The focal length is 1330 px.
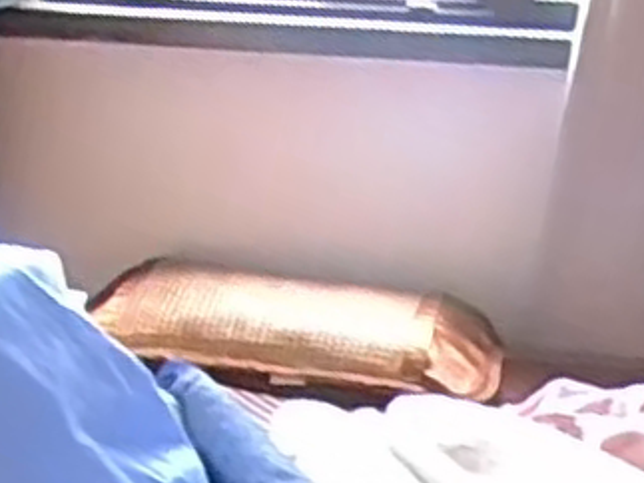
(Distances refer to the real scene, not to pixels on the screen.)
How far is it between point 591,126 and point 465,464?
662mm

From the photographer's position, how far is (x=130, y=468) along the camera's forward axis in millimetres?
591

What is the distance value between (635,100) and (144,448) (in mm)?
880

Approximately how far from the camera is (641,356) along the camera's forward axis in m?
1.46

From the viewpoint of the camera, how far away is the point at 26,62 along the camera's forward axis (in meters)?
1.34

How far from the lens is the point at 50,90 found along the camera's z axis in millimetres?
1360

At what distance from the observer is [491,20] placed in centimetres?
153.7

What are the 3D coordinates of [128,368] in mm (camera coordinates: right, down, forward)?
(-91, 60, 622)

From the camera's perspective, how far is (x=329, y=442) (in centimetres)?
83.3

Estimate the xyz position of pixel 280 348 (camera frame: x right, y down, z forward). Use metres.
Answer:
(-0.041, 0.105, 1.299)

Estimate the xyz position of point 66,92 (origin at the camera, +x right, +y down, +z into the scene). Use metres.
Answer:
(-0.262, -0.152, 1.372)

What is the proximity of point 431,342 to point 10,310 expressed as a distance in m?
0.75

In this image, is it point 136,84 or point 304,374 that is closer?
point 304,374

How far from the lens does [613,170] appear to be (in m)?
1.39

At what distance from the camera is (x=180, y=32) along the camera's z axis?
161.7 centimetres

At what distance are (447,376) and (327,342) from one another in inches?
4.78

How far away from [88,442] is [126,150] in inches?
34.40

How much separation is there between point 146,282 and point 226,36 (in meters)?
0.38

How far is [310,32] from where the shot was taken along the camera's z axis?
170.6 centimetres
